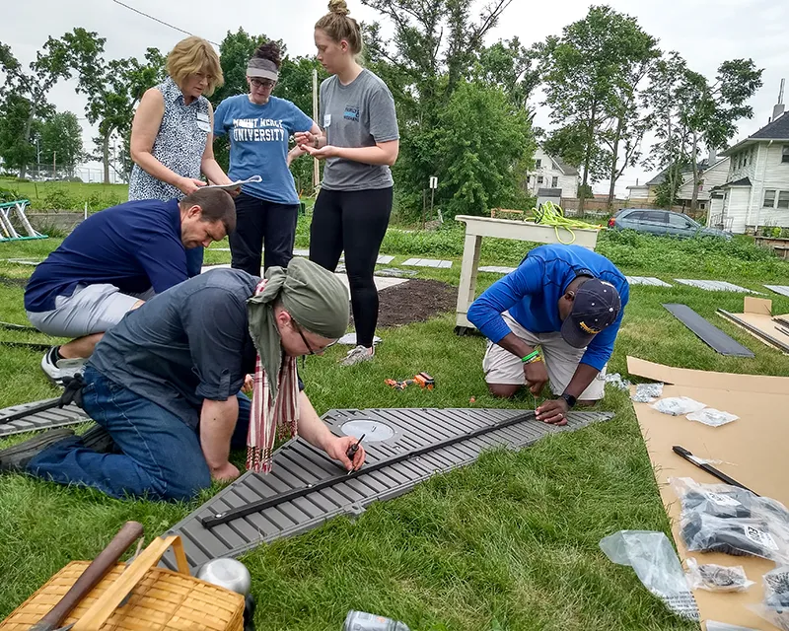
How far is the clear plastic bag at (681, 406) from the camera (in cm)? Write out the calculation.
Edge pixels: (652, 408), (706, 405)
Physical size across the line of sight: about 29.5 cm
Size in the image = sqrt((706 - 652)^2 + (408 - 405)^2) = 54 px
Focal length: about 580 px
Distance = focal length * physical size / size in the image = 580 * 29.5 / 54 = 316.9 cm
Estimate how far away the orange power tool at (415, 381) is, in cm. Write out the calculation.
Edge pixels: (383, 381), (434, 380)
Physical size across the line of sight: about 28.6 cm
Size in the image = sqrt((434 - 383)^2 + (381 - 380)^2) = 51 px
Distance = focal length * physical size / size in the image = 580 * 28.6 / 51 = 325.3 cm
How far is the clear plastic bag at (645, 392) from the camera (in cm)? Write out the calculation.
Edge pixels: (630, 393), (662, 393)
Physical size across the line of sight: about 18.2 cm
Size in the image = 662 - 630 = 32 px
Distance = focal length * physical size / size in the image = 580 * 18.2 / 32 = 329.9 cm
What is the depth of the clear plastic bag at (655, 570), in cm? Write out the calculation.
Edge pixels: (602, 538), (699, 620)
Physical size across the line of sight: about 38.8 cm
Size in the image = sqrt((699 - 602)^2 + (620 - 538)^2) = 127 px
Distance = focal length * physical size / size in the image = 580 * 38.8 / 127 = 177.2 cm
